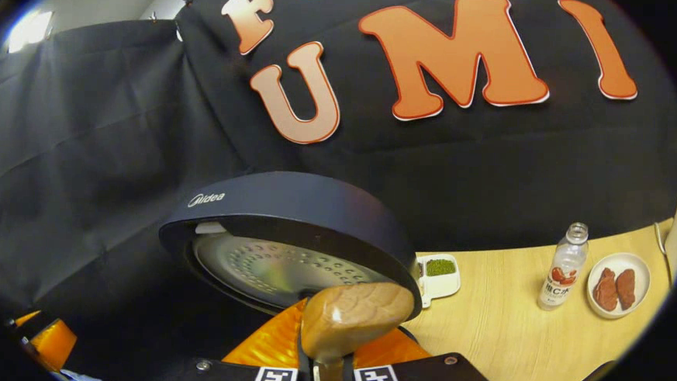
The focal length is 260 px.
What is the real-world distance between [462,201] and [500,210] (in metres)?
0.107

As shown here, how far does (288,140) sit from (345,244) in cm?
62.9

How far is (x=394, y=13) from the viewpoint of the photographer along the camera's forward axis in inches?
15.79

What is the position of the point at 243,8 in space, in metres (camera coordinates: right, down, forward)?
(-0.275, -0.630, 0.519)

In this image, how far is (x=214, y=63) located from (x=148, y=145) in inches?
15.30

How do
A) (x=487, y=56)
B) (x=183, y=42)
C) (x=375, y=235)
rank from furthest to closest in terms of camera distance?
(x=183, y=42)
(x=487, y=56)
(x=375, y=235)

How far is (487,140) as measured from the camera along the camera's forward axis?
464 millimetres

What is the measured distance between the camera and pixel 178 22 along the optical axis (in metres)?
0.648

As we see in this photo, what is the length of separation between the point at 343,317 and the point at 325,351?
0.023 m

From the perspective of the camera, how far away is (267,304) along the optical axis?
0.250 meters

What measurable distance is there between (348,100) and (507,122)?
1.226 ft

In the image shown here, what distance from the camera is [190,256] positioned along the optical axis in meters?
0.182

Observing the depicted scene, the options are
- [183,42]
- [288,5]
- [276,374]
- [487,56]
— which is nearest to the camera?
[276,374]

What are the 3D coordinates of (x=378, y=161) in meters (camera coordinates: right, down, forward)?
(0.099, -0.082, 0.609)

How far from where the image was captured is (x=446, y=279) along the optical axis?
0.490 meters

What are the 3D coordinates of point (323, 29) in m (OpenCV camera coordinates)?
(-0.028, -0.440, 0.484)

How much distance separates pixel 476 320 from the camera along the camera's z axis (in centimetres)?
35.5

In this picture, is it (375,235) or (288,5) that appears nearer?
(375,235)

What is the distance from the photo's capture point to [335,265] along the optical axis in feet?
0.561

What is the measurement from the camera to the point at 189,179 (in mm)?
766

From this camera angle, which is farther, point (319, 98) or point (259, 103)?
point (259, 103)

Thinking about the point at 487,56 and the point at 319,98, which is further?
the point at 319,98

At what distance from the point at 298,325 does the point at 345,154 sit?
56.9cm
